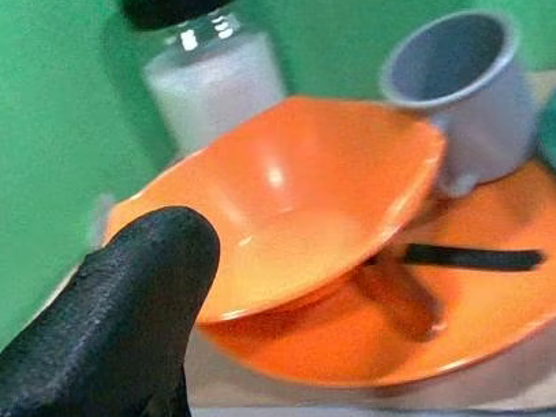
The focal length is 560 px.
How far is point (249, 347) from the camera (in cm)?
28.0
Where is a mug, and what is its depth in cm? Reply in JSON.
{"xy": [473, 105], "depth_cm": 29.8}
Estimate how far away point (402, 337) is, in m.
0.267
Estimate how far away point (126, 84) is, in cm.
45.8
